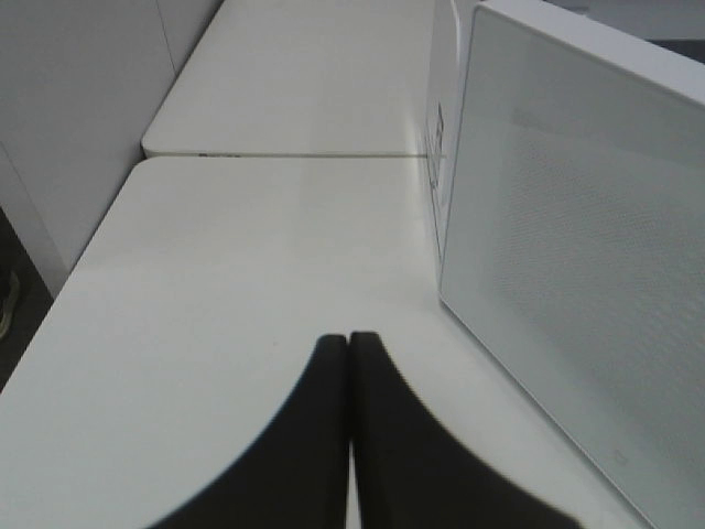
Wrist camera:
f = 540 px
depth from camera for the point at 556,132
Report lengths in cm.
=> Around 28.9 cm.
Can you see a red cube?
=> No.
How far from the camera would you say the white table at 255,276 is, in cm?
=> 50.9 cm, roughly.
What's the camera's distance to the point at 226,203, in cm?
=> That's 59.6 cm.
